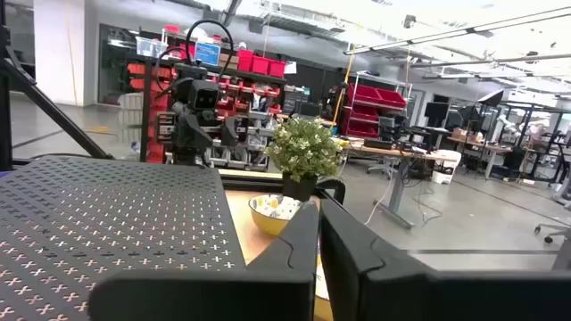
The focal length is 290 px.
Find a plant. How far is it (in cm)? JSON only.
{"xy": [302, 151], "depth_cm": 61.6}
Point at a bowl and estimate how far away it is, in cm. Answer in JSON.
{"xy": [274, 208], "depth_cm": 59.3}
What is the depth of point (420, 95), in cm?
531.4
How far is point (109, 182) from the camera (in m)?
0.31
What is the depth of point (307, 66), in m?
4.80
